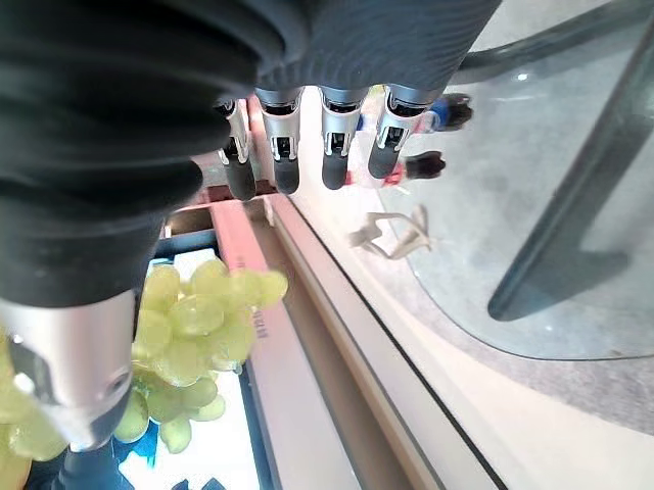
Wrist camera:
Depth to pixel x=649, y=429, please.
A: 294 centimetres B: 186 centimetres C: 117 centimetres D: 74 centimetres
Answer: D
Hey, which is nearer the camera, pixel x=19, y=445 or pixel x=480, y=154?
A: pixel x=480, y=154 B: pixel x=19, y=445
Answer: B
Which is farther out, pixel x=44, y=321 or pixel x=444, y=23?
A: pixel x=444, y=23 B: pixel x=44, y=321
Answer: A
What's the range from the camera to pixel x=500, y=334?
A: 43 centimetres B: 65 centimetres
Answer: B
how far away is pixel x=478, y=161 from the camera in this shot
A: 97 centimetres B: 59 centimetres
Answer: B
